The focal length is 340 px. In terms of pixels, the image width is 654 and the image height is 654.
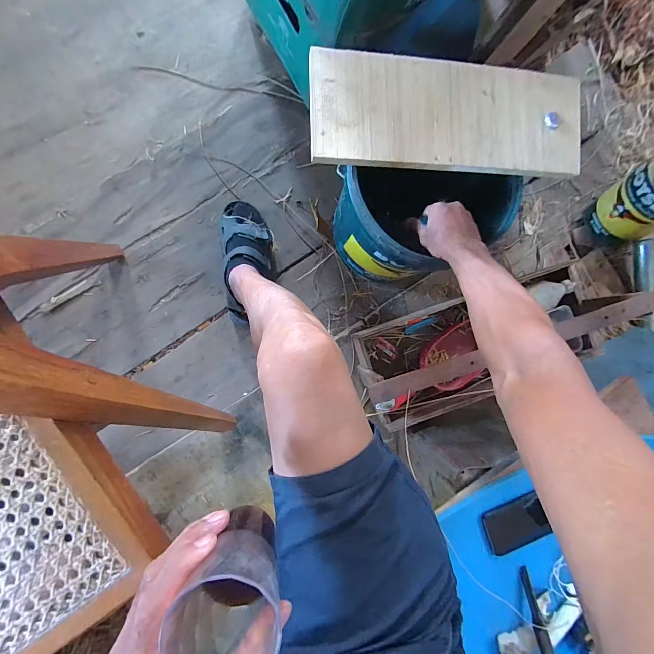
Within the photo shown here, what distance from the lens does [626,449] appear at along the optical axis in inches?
8.91

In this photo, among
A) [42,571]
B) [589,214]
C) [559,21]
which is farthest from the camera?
[589,214]

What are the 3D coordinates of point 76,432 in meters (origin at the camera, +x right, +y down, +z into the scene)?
(-0.256, 0.108, 0.340)

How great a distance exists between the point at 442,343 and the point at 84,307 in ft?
2.711

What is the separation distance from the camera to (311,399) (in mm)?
329

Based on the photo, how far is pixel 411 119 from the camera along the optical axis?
21.05 inches

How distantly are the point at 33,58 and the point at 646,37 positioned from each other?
1.977 meters

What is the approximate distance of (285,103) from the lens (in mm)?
848

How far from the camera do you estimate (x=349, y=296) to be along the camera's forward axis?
853 millimetres

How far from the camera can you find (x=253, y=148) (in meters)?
0.821

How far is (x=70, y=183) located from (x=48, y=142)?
94 mm

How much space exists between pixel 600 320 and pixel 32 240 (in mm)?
902

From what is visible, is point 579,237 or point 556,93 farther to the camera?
point 579,237

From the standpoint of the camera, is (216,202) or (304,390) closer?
(304,390)

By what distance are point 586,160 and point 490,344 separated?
1036 millimetres

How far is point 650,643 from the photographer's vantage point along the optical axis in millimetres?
134

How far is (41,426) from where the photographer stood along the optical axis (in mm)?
315

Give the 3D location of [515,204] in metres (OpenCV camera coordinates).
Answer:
(0.323, -0.210, 0.581)

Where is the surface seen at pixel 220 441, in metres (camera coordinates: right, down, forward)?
(-0.251, 0.271, 0.784)

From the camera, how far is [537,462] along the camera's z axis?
24.1 cm

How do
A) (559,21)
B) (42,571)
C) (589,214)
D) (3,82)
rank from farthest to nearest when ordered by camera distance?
(589,214) > (559,21) > (3,82) > (42,571)

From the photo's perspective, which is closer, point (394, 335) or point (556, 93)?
point (556, 93)

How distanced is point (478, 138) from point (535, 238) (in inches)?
21.49
